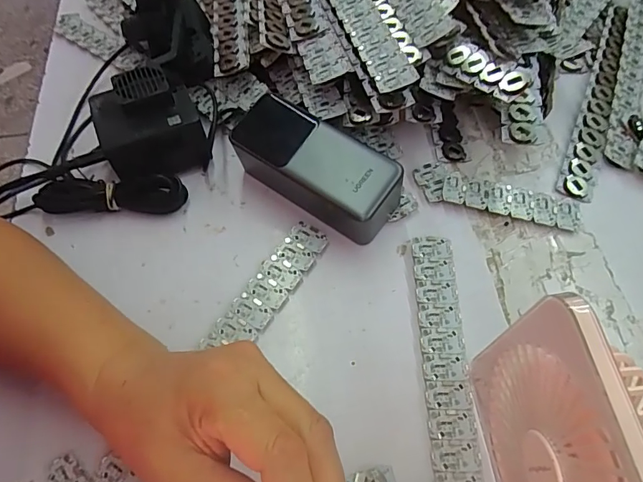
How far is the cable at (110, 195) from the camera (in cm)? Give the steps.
Edges: (32, 196), (188, 195)
Real size ≈ 12.4 cm
Size in pixels = sqrt((188 - 32)^2 + (196 - 195)^2) = 156 px
Focal length ≈ 440 px
Distance from the camera = focal length * real size / size in pixels = 440 * 12.4 / 156 = 35.0 cm
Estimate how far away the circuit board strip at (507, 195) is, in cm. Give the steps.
Edges: (414, 178), (580, 214)
Real size ≈ 13.7 cm
Size in pixels = sqrt((580 - 414)^2 + (214 - 178)^2) = 170 px
Distance from the camera = focal length * real size / size in pixels = 440 * 13.7 / 170 = 35.5 cm
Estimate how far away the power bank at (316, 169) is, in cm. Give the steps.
Edges: (243, 117), (393, 213)
Real size ≈ 13.7 cm
Size in pixels = sqrt((393 - 243)^2 + (213 - 117)^2) = 178 px
Distance from the camera = focal length * real size / size in pixels = 440 * 13.7 / 178 = 33.9 cm
